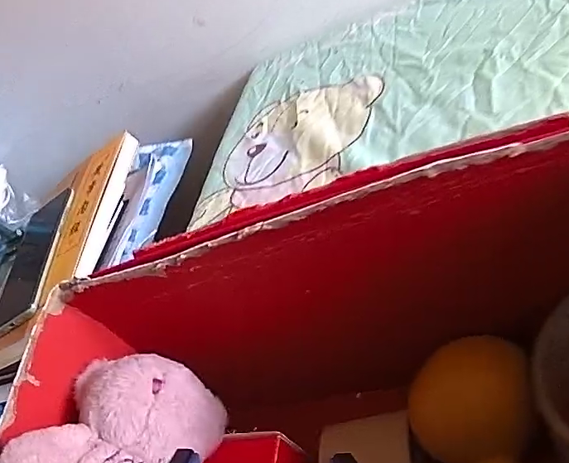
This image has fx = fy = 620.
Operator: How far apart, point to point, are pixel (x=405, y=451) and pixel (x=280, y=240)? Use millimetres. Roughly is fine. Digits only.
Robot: 98
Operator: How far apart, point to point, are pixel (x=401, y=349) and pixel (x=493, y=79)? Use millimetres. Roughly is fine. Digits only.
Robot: 252
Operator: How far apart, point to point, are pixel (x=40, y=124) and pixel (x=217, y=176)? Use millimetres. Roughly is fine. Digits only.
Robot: 380
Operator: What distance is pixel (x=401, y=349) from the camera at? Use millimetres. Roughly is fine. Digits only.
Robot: 265
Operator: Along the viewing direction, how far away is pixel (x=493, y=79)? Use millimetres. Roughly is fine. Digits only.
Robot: 428
